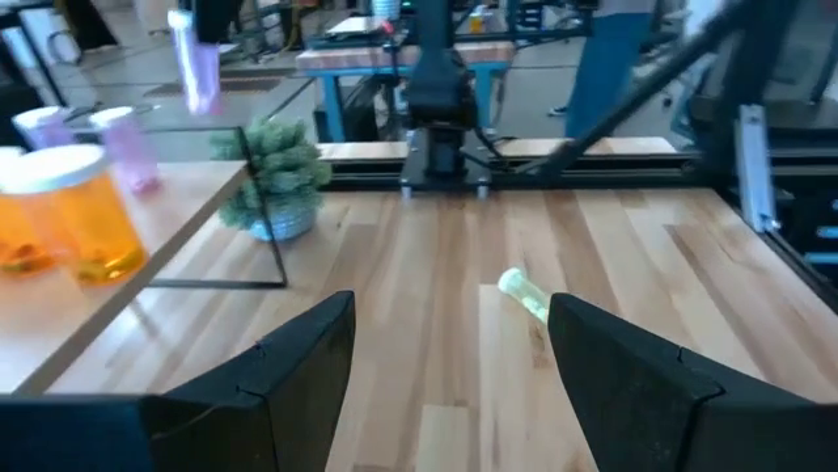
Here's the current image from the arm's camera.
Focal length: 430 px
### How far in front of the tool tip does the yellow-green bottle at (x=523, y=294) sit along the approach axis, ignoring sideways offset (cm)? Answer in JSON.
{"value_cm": 27.5}

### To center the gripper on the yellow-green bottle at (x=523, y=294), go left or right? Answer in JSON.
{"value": "right"}

